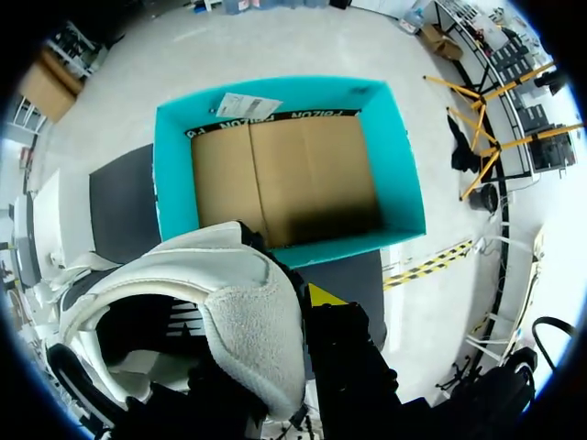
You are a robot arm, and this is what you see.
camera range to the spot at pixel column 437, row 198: 50.2 in
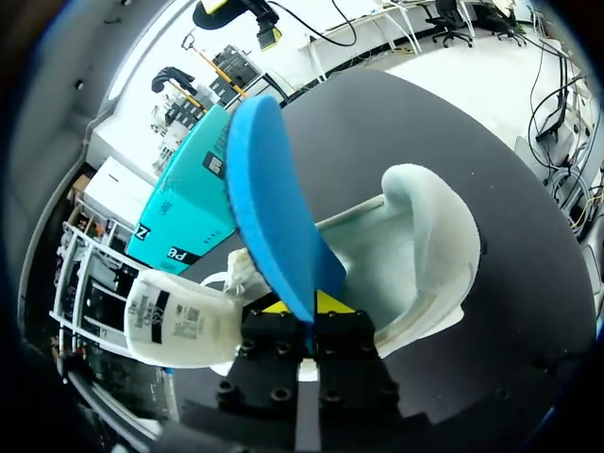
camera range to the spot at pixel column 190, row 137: 12.9 in
